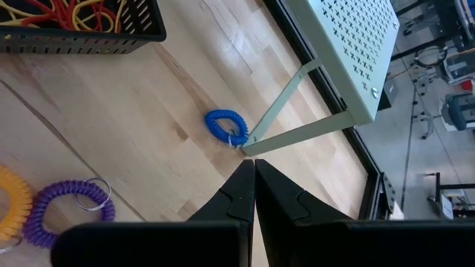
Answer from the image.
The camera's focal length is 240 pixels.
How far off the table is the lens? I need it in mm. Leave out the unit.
218
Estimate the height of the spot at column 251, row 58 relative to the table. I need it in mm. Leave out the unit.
0
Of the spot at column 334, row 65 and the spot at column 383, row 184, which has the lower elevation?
spot at column 383, row 184
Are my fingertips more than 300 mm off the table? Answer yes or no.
No
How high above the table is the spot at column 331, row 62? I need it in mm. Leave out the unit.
145
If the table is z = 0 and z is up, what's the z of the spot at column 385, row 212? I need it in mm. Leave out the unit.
18
